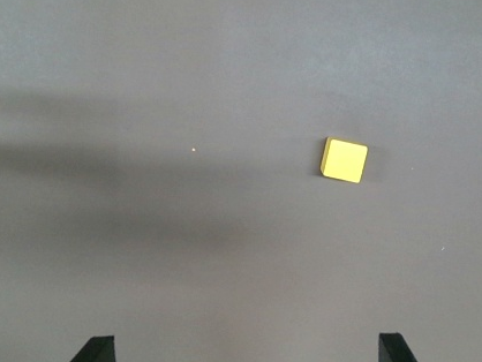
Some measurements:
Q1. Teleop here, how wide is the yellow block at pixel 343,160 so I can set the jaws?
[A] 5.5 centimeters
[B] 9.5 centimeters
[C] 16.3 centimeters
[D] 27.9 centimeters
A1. A

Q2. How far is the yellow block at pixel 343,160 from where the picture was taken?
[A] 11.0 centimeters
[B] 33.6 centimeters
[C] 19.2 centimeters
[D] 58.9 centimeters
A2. D

